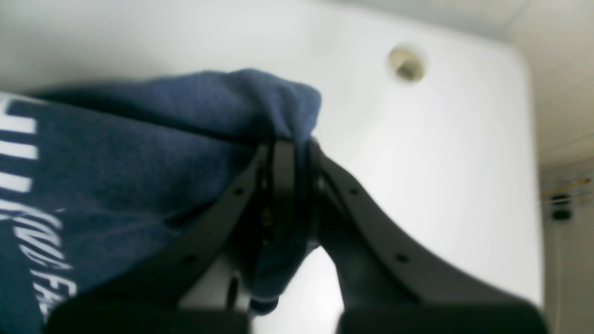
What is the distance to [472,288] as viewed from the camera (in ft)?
0.165

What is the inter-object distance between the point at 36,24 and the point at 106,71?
94mm

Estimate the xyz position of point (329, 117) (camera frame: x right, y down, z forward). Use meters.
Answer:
(0.042, -0.066, 0.336)

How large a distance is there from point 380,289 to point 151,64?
0.346m

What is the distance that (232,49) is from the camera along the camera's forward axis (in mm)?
326

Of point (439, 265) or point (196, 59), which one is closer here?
point (439, 265)

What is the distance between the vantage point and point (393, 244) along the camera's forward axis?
0.204ft

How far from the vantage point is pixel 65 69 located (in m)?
0.283

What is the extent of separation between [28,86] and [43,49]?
47 millimetres

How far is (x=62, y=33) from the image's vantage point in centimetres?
28.9

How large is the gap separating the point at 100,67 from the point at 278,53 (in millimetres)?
211

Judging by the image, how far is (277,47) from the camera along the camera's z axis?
340 mm

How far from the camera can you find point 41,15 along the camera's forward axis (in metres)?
0.286

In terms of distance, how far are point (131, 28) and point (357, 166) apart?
1.072 feet

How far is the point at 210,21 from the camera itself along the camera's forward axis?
0.327 metres

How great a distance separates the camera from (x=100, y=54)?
0.293 metres

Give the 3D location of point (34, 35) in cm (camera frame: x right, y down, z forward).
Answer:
(-29.9, -15.0, 28.1)

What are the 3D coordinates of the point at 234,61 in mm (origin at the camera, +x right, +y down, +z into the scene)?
(-81, -134, 324)

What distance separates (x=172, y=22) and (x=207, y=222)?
0.343 meters

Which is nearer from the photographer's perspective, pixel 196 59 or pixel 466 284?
pixel 466 284
